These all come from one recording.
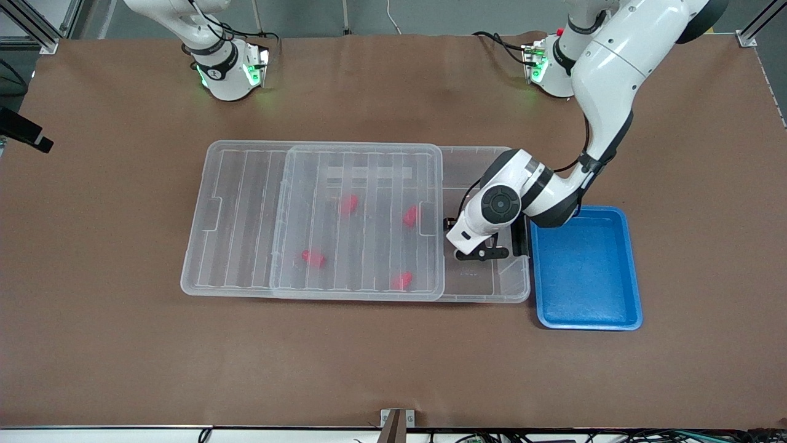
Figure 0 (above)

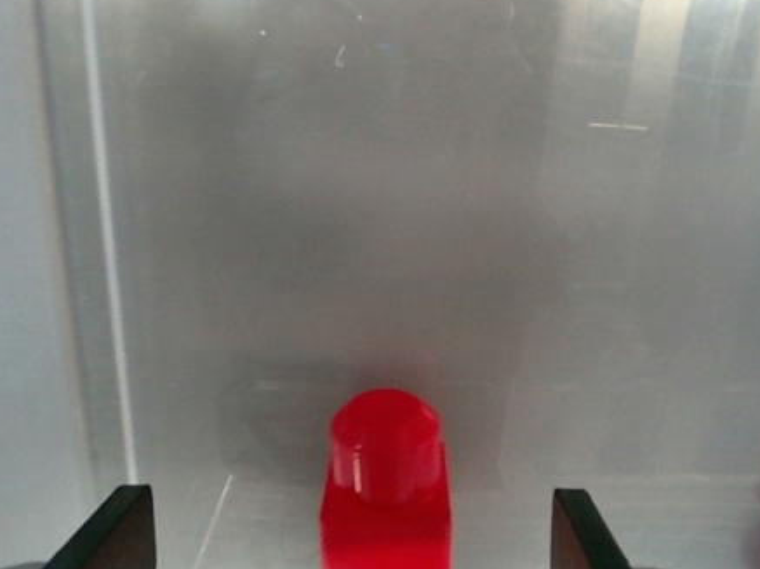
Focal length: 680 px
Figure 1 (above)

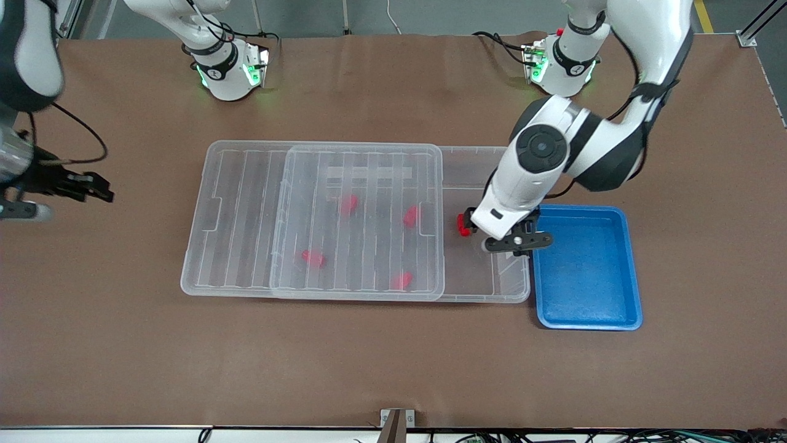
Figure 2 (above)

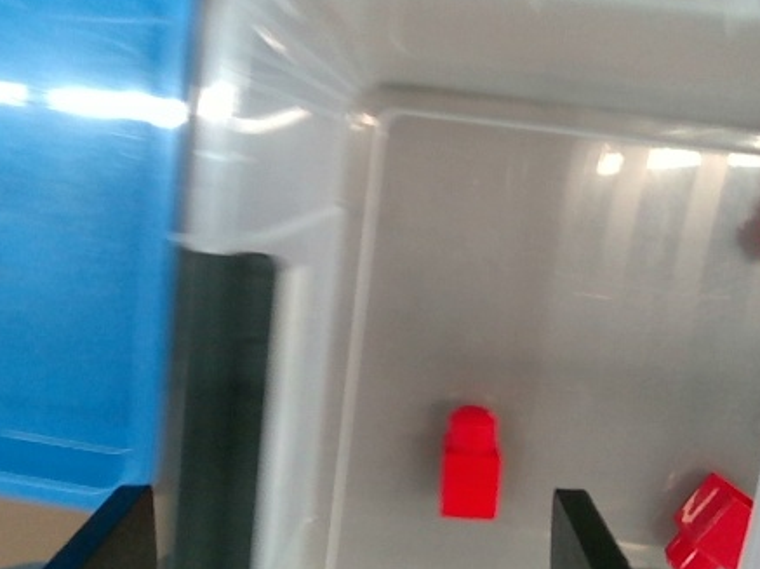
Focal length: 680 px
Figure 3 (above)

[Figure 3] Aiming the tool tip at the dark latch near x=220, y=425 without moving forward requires 1.8 in left and 0.3 in up.
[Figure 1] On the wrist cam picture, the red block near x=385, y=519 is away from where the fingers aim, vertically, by 0.2 in up.
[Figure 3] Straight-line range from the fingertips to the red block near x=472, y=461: 8.1 in.
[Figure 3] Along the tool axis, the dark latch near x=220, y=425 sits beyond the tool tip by 2.2 in.
